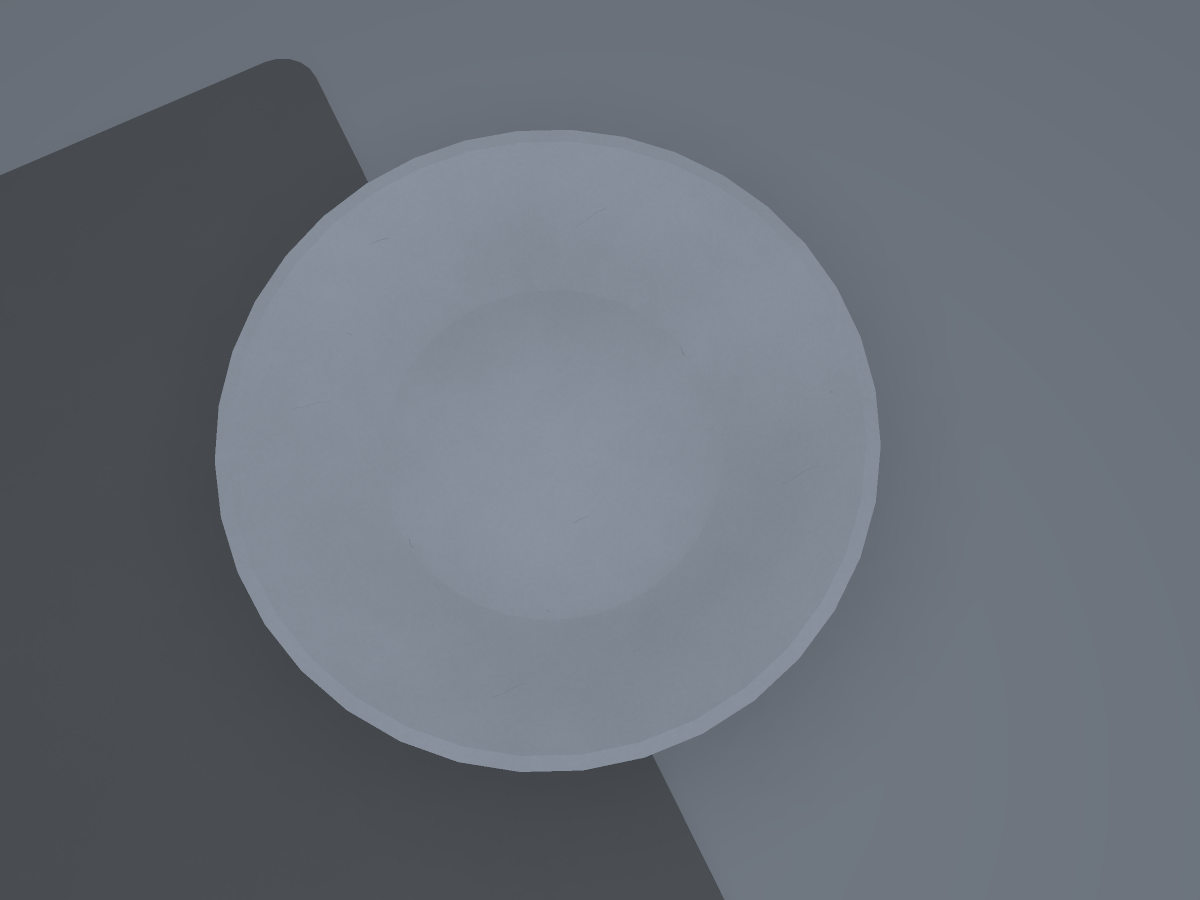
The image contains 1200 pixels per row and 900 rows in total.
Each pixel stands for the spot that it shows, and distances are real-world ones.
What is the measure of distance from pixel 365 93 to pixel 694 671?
0.168 meters

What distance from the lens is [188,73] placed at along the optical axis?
26.6 centimetres

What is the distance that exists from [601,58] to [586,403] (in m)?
0.095

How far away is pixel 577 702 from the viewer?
0.692 ft

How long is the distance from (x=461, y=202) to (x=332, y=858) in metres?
0.148

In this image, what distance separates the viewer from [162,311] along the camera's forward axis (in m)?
0.249

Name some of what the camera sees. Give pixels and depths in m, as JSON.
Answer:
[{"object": "plate", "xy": [547, 450], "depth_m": 0.236}]

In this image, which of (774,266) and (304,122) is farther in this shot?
(304,122)

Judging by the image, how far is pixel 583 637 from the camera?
223 mm

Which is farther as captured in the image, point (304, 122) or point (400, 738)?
point (304, 122)

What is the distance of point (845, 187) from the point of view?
0.257 metres

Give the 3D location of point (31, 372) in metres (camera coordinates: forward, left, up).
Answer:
(0.246, 0.136, 0.019)

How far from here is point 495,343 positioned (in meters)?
0.243

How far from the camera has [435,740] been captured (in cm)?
20.2

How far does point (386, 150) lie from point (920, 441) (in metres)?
0.150

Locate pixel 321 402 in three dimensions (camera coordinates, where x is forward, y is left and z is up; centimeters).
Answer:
(23.1, 6.3, 1.1)

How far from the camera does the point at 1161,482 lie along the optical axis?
23.8cm

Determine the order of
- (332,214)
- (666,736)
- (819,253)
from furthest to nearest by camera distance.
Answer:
(819,253) → (332,214) → (666,736)
